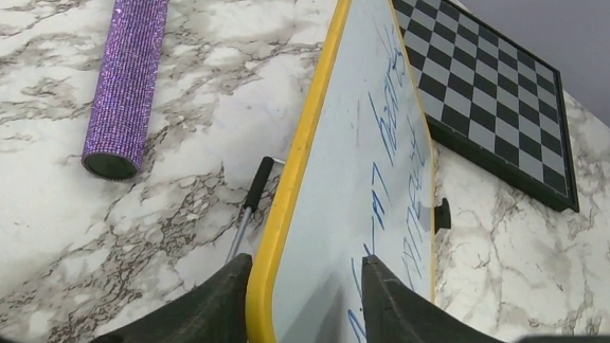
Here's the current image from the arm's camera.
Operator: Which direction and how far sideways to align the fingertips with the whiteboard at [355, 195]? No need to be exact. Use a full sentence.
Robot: The left-right offset of the whiteboard with respect to the end effector is 2cm right.
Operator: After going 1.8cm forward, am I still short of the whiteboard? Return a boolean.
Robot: true
